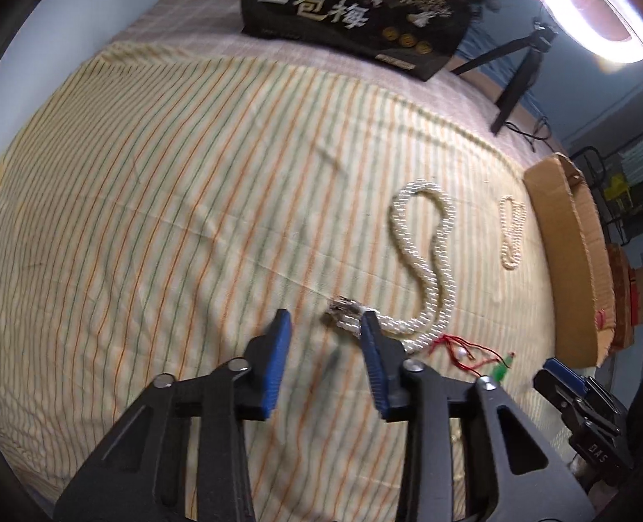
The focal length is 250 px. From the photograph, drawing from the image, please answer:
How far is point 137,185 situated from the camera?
0.119 metres

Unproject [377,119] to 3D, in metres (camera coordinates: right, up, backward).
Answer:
(0.046, 0.116, -0.181)

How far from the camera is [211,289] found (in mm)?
122

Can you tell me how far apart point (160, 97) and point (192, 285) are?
0.149m

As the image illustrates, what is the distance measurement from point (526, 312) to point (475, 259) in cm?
9.2

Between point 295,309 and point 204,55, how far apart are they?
0.235 m

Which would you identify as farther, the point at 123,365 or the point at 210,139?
the point at 210,139

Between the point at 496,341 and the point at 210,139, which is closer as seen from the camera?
the point at 210,139

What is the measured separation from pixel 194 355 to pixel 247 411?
6.4 centimetres

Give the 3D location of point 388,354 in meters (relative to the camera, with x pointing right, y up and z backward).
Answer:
(0.025, -0.035, -0.087)

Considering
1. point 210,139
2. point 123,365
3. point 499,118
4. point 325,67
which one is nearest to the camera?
point 123,365

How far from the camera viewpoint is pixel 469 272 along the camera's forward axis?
170mm

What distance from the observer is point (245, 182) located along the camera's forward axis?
14.0 cm

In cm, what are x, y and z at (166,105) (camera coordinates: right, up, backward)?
(-11.5, 11.3, -13.4)

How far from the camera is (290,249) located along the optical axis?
0.138 m

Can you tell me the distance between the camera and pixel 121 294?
106 millimetres

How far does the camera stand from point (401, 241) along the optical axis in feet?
0.519

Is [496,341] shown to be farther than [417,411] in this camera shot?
Yes

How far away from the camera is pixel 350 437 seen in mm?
123

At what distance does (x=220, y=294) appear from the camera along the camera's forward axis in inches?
4.83

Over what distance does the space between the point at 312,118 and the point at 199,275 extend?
5.20 inches

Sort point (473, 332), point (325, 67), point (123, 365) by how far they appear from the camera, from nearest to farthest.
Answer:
point (123, 365) → point (473, 332) → point (325, 67)

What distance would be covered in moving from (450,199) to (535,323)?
0.162 m
